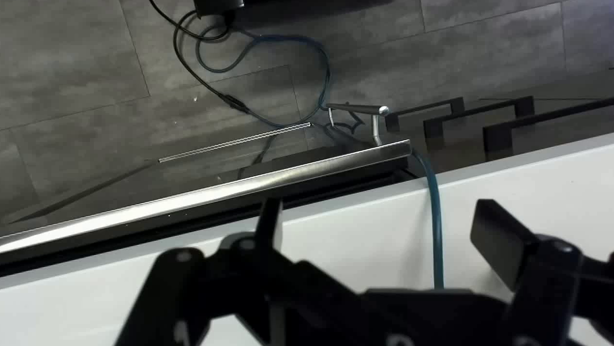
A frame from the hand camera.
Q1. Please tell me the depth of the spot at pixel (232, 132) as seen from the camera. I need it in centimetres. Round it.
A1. 169 cm

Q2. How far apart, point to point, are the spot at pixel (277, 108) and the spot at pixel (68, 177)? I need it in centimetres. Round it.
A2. 105 cm

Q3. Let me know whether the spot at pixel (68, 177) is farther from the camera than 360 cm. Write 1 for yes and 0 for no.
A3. 0

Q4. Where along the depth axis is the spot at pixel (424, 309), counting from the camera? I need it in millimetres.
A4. 89 mm

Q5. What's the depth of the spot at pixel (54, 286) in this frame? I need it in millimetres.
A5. 352 mm

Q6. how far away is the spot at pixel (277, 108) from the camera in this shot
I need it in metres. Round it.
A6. 1.67 m

